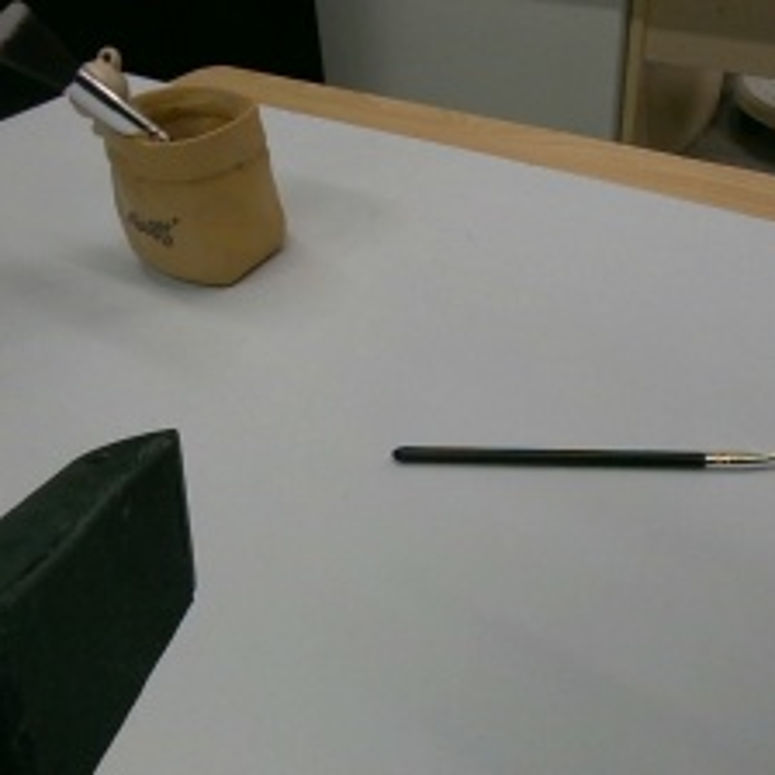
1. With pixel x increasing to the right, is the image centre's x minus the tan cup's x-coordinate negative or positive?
positive
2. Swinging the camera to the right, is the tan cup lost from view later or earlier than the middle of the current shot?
earlier
